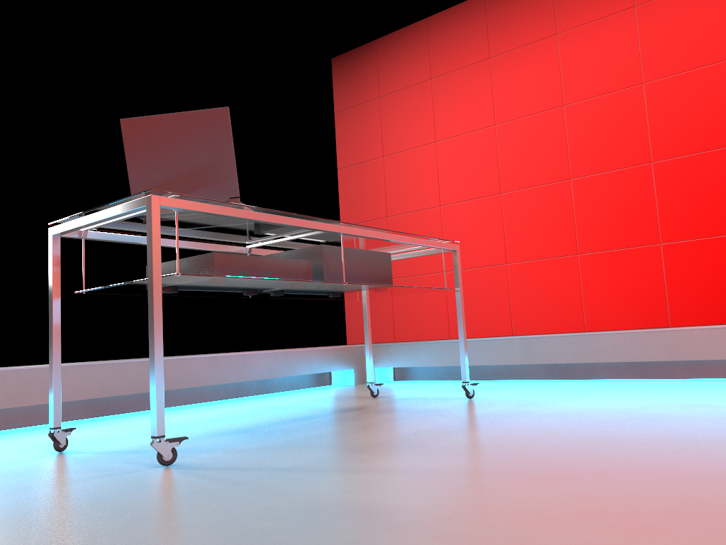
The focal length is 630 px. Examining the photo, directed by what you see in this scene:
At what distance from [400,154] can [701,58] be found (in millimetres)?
2158

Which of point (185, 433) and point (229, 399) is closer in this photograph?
point (185, 433)

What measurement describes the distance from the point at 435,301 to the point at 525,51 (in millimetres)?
1880

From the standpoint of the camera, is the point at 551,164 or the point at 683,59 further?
the point at 551,164

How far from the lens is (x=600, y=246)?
399cm

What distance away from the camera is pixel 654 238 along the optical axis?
3791 millimetres

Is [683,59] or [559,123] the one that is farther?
[559,123]

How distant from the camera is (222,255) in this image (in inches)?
76.4

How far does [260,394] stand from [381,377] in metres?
0.83

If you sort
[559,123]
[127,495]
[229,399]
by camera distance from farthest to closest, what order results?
[559,123], [229,399], [127,495]

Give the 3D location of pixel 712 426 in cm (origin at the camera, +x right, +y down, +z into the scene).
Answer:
(92, 41, 167)

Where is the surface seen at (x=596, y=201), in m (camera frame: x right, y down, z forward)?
(1.49, -0.46, 4.02)

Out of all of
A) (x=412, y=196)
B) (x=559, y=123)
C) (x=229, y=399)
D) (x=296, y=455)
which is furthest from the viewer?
(x=412, y=196)

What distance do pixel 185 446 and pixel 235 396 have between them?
1.69m

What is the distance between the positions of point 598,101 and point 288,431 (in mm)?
3118

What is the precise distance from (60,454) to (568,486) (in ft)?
4.73

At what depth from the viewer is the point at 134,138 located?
188 centimetres

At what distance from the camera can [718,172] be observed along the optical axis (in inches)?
141

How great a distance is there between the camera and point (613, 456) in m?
1.35

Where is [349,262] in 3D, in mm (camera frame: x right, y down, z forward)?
(-51, -40, 2427)

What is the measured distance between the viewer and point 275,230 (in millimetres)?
2248

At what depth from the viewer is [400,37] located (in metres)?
5.06

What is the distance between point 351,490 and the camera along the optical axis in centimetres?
118
